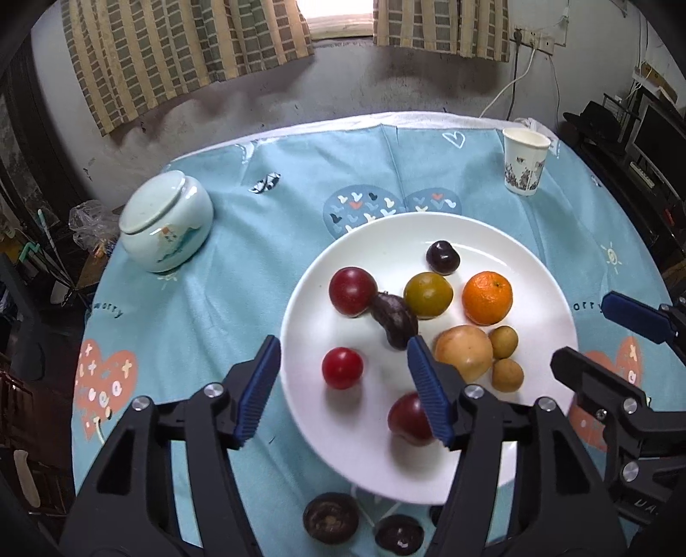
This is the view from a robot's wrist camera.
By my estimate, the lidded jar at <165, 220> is 9.5 inches from the camera.
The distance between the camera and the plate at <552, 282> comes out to 7.5 inches.
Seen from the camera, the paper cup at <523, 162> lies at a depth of 10.3 inches.
